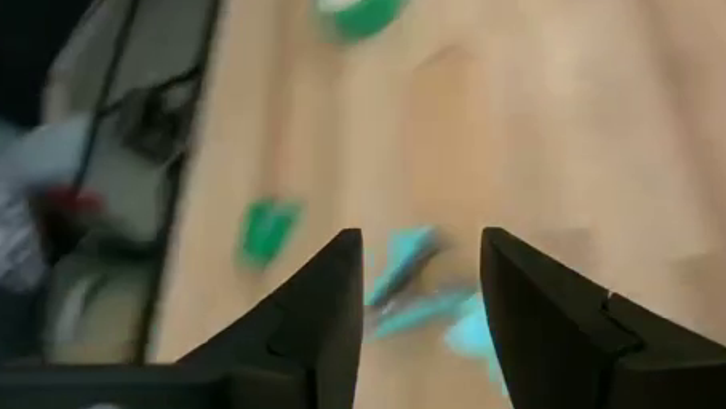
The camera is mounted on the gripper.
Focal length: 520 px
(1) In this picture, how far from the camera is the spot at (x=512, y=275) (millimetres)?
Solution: Roughly 87mm.
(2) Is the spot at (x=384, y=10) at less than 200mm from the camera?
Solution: no
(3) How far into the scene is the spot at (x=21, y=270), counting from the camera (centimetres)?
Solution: The depth is 68.0cm.
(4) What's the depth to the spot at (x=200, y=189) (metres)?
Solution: The spot at (x=200, y=189) sits about 0.378m away.
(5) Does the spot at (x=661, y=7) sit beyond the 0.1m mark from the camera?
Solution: yes
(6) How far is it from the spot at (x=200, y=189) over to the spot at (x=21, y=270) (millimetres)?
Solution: roughly 447mm
